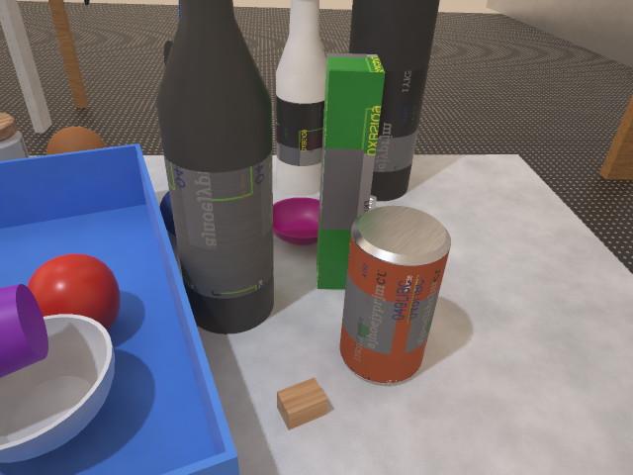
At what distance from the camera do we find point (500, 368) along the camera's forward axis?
15.21 inches

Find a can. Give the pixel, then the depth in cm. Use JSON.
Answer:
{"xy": [392, 291], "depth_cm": 31.3}

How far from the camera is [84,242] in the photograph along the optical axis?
49.3 centimetres

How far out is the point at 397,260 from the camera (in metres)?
0.30

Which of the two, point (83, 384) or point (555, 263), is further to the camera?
point (555, 263)

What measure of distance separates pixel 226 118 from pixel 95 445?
22.7 cm

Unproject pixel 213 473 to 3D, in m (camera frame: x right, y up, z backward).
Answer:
(-0.050, -0.115, -0.239)

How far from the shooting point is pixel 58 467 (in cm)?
30.4

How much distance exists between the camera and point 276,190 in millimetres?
600

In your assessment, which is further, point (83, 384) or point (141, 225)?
point (141, 225)

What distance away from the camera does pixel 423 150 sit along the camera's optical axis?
2125mm

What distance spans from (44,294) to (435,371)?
294 millimetres

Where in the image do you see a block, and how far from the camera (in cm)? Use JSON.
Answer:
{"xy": [302, 403], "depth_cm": 33.2}

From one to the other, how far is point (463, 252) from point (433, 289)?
0.20 meters

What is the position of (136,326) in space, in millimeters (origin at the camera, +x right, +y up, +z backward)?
(-148, -73, -404)

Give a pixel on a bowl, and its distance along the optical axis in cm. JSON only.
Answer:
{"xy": [297, 220], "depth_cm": 54.0}

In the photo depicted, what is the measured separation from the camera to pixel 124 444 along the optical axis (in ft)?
1.04

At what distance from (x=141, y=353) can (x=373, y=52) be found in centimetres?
35.6

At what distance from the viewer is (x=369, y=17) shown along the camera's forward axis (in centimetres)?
47.9

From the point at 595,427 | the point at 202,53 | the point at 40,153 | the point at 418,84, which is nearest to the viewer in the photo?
the point at 202,53
